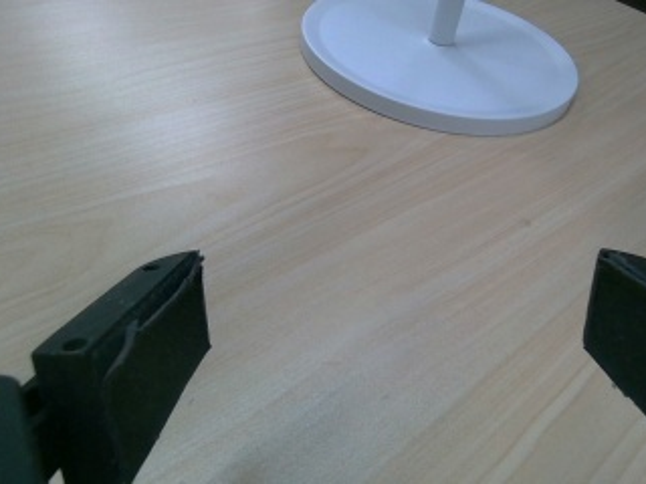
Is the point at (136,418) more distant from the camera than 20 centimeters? Nope.
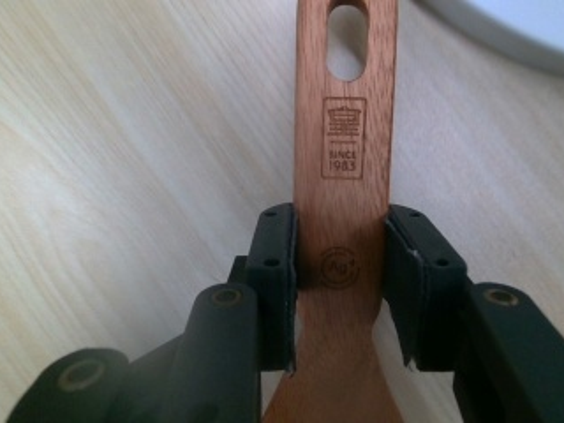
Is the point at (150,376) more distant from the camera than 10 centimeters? Nope.
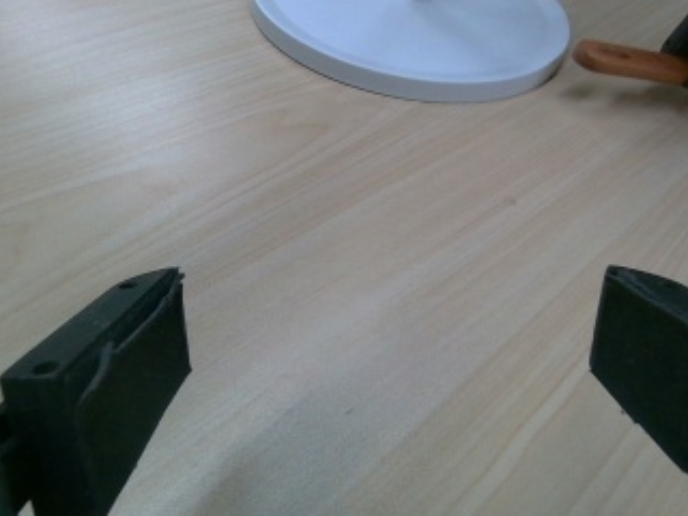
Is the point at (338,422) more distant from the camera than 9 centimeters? Yep.
